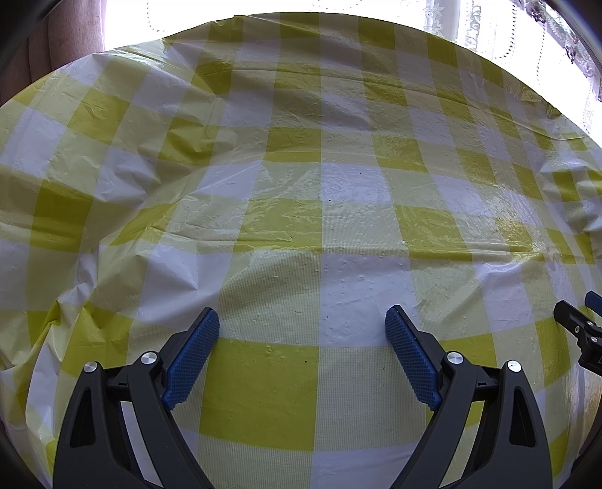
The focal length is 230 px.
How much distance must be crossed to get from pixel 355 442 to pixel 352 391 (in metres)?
0.028

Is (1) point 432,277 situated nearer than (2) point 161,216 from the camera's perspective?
Yes

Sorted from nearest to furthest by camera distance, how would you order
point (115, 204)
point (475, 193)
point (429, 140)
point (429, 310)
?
point (429, 310)
point (115, 204)
point (475, 193)
point (429, 140)

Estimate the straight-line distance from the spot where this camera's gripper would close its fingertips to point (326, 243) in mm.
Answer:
48

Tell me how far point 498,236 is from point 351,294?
158 mm

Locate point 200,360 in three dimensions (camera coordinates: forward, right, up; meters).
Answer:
(0.091, -0.045, -0.049)

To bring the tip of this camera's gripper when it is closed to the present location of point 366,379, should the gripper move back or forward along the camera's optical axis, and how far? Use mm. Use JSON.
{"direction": "back", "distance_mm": 30}

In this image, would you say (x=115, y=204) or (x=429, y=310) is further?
(x=115, y=204)

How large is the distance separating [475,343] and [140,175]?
0.301 metres

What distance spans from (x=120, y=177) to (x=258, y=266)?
0.164m

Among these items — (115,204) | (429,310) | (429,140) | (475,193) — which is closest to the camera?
(429,310)

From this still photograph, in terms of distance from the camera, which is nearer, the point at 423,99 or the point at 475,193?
the point at 475,193

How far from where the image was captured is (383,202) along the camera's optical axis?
0.177 metres

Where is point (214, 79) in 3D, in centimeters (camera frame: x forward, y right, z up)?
(22.5, -11.1, 22.1)

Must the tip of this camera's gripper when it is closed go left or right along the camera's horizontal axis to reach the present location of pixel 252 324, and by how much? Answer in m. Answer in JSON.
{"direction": "left", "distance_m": 0.026}

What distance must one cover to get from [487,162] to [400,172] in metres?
0.152

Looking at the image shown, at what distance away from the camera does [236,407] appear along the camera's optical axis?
0.304ft

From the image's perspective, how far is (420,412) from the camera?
0.086 metres

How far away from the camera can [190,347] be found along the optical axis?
0.082m

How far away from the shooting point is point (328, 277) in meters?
0.135

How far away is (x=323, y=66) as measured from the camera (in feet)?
0.777

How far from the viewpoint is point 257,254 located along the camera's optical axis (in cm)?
14.2

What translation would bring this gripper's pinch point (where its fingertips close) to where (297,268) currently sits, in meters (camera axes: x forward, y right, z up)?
(0.007, -0.002, 0.025)

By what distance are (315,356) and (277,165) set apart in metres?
0.167

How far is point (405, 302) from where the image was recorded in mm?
125

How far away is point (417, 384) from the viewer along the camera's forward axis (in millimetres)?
70

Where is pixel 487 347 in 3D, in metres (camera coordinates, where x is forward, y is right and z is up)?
(0.102, 0.117, -0.060)
